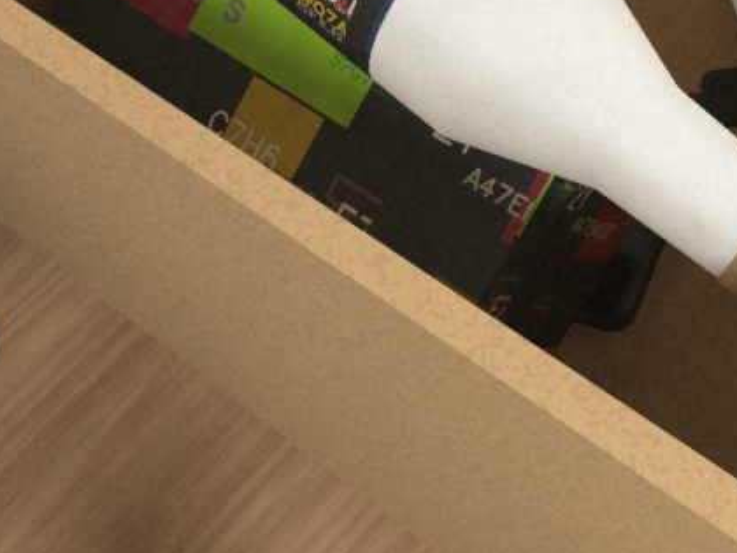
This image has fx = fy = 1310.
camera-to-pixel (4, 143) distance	40.0 centimeters
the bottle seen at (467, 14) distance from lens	30.3 centimeters
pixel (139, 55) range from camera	40.5 centimeters
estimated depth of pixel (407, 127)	36.6 centimeters
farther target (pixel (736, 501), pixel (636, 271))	pixel (636, 271)
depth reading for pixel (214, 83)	39.3 centimeters
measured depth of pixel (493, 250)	35.3 centimeters
